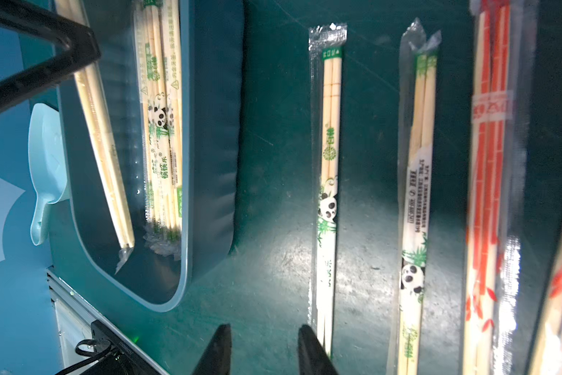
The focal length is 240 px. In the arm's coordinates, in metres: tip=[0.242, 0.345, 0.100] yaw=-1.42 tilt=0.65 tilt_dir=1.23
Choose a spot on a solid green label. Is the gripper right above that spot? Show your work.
Solid green label: at (334, 52)
Where the gripper would land: (330, 268)
Error right in the image ~ -0.003 m
Error up in the image ~ 0.126 m
Image right, in the arm's axes = (cos(yaw), sin(yaw)) = (cos(-1.42), sin(-1.42)) = (0.150, -0.989)
Image up, in the arm's axes = (-sin(yaw), cos(yaw)) = (0.989, 0.150)
Move = error right * image right + error up * image up = -0.003 * (0.150, -0.989) + 0.126 * (0.989, 0.150) = (0.124, 0.022) m
Goal = tip + move = (0.242, 0.345) + (0.124, 0.022) = (0.366, 0.367) m
Distance to move = sqrt(0.124**2 + 0.022**2) = 0.126 m
Lined up (within 0.02 m)? 0.126 >= 0.02, so no
